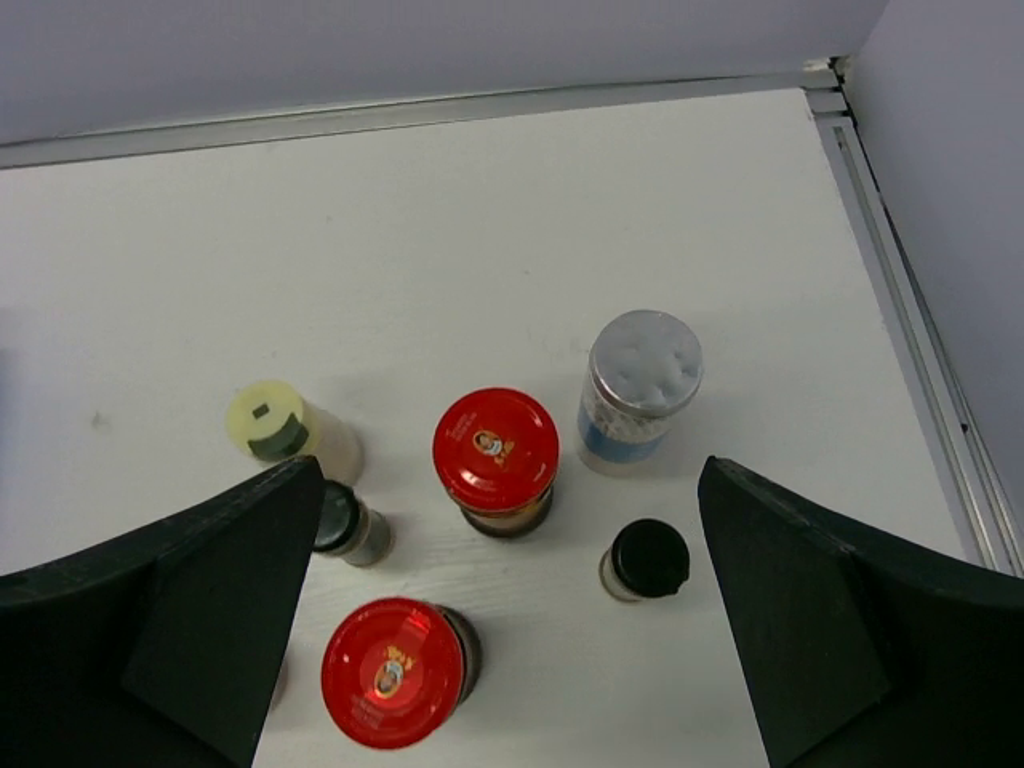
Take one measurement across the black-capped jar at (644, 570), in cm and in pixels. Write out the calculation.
Actual size ≈ 4.1 cm
Opposite edges: (644, 519), (644, 599)
Size in the image = 599 − 519 = 80 px
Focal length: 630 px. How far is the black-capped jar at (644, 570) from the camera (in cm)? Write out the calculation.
Depth = focal length × actual size / size in the image = 630 × 4.1 / 80 = 32.3 cm
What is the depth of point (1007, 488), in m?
0.472
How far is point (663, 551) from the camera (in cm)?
33.2
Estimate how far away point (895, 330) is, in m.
0.500
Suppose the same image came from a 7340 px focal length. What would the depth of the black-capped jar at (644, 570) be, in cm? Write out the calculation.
Depth = focal length × actual size / size in the image = 7340 × 4.1 / 80 = 376.2 cm
